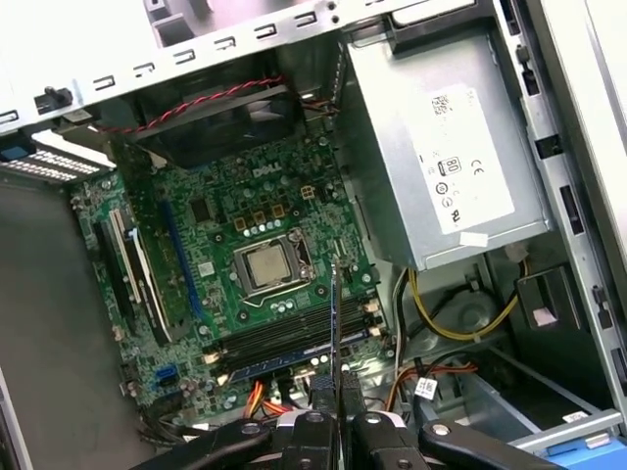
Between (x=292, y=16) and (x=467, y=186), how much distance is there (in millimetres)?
131

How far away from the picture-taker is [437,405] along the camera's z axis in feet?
1.19

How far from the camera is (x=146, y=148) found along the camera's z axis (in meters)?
0.23

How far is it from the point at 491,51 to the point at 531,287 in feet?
0.44

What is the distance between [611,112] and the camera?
19.5cm

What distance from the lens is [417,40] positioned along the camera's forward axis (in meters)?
0.21

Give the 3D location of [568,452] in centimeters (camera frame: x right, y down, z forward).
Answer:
(14.0, 11.7, 21.0)

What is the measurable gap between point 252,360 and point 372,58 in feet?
0.87

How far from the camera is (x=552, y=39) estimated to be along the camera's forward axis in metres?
0.20

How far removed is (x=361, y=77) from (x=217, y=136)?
0.10m

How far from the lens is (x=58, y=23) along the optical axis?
1.188 feet

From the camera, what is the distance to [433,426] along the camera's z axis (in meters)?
0.10

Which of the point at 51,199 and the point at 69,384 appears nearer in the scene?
the point at 69,384

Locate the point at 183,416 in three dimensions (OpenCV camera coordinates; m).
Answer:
(-0.116, 0.161, 0.350)

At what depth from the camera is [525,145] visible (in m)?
0.21

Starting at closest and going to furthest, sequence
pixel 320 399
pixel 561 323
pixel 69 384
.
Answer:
pixel 320 399 < pixel 561 323 < pixel 69 384

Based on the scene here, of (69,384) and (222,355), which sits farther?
(222,355)

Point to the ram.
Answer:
(335, 324)
